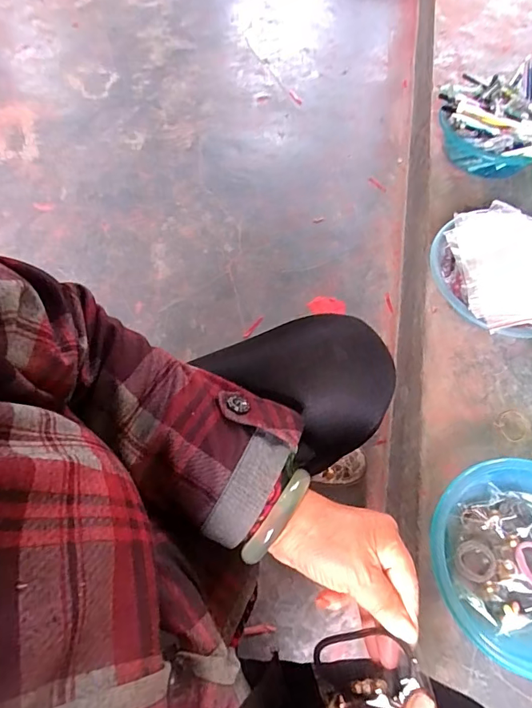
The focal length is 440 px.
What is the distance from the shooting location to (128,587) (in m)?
0.207

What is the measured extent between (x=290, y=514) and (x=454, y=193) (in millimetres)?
745

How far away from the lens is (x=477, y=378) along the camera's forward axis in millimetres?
665

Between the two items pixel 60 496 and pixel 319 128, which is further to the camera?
pixel 319 128

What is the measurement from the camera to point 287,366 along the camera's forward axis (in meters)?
0.368

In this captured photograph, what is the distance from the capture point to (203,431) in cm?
31.0

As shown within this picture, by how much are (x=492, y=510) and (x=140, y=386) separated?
489 millimetres

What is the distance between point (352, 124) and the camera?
3.795 feet

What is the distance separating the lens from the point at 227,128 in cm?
115.4

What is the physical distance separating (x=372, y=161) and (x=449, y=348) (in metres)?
0.637

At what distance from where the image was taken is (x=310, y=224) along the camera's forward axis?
1.026 metres

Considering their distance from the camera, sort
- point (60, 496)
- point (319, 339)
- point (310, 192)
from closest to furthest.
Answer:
point (60, 496)
point (319, 339)
point (310, 192)

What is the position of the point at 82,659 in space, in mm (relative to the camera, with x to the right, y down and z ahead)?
(-73, 121, 178)

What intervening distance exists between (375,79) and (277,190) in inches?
20.57

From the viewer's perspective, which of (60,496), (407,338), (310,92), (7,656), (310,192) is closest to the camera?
(7,656)

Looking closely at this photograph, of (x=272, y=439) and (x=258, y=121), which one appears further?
(x=258, y=121)

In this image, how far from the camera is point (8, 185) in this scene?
1148 mm

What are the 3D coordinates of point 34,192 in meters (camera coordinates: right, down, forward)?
(-0.575, -0.403, 1.120)

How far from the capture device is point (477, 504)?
57.5cm

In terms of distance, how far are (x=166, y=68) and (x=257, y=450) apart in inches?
52.62

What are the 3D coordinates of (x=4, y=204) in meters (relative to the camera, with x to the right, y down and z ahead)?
(-0.677, -0.389, 1.169)

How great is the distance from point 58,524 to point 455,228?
67.5cm

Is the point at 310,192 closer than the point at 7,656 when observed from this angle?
No
